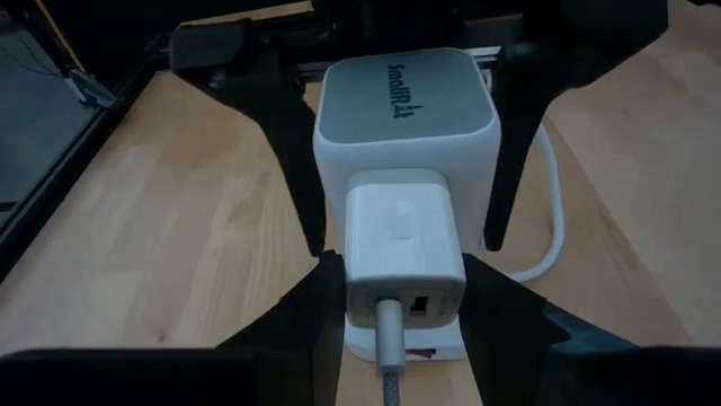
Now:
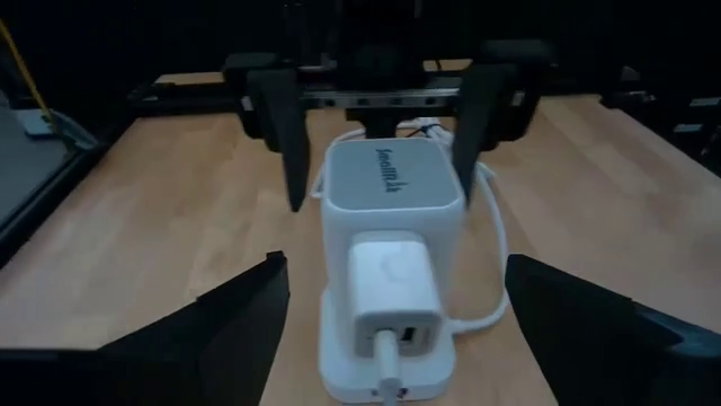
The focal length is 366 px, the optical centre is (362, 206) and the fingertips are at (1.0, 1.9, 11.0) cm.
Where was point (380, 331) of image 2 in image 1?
[382, 300]
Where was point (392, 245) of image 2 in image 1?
[401, 188]
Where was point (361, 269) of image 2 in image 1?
[358, 221]
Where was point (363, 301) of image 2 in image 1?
[357, 264]
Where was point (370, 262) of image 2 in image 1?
[369, 211]
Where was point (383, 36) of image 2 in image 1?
out of view
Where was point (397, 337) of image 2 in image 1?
[403, 308]
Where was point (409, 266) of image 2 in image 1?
[421, 216]
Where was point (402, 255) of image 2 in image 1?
[413, 201]
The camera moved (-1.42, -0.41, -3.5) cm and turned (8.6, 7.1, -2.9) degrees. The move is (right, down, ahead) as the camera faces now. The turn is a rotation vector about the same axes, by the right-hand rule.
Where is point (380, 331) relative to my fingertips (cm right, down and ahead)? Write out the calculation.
In image 1: (382, 300)
Lens distortion: small
With the camera's turn undone = (382, 300) rotated by (-8.6, -7.1, 2.9) degrees = (330, 361)
Shift in x = 330 - 380 = -50 px
Pixels from centre = 330 - 362 = -32 px
Depth = (focal length * move right - pixels from centre * move ahead) / shift = (366 * (-1.42) - (-32) * (-3.5)) / (-50) = (-519.72 - 112) / (-50) = -631.72 / (-50) = 12.6 cm
Right of the camera = (x - centre x) * depth / focal length = (380 - 362) * 12.6 / 366 = 0.6 cm
Down from the camera = (y - centre y) * depth / focal length = (331 - 206) * 12.6 / 366 = 4.3 cm
Offset = (right, down, depth) - fingertips = (0.6, 4.3, 12.6) - (1.0, 1.9, 11.0) = (-0.4, 2.4, 1.6) cm
Between the fingers? no
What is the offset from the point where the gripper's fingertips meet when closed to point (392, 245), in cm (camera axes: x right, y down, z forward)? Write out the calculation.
In image 1: (401, 188)
Lens distortion: small
With the camera's turn undone = (401, 188) rotated by (-8.6, -7.1, 2.9) degrees = (355, 244)
Shift in x = 355 - 392 = -37 px
Pixels from centre = 355 - 362 = -7 px
Depth = (focal length * move right - pixels from centre * move ahead) / shift = (366 * (-1.42) - (-7) * (-3.5)) / (-37) = (-519.72 - 24.5) / (-37) = -544.22 / (-37) = 14.7 cm
Right of the camera = (x - centre x) * depth / focal length = (392 - 362) * 14.7 / 366 = 1.2 cm
Down from the camera = (y - centre y) * depth / focal length = (245 - 206) * 14.7 / 366 = 1.6 cm
Offset = (right, down, depth) - fingertips = (1.2, 1.6, 14.7) - (1.0, 1.9, 11.0) = (0.2, -0.3, 3.7) cm
Between the fingers? no
